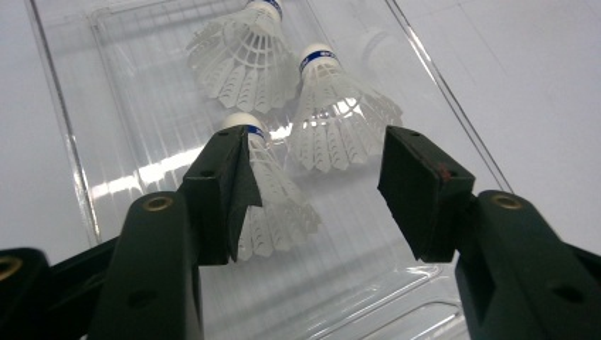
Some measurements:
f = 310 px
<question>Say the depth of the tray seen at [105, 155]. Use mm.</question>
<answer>186 mm</answer>
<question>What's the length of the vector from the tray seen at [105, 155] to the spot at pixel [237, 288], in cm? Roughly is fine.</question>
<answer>11 cm</answer>
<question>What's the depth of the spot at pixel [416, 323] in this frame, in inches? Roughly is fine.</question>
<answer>7 in</answer>
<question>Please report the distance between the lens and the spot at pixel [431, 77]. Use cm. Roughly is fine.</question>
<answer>23 cm</answer>
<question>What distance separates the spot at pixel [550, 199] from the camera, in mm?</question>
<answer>216 mm</answer>
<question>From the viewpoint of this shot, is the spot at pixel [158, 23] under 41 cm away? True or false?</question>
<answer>True</answer>
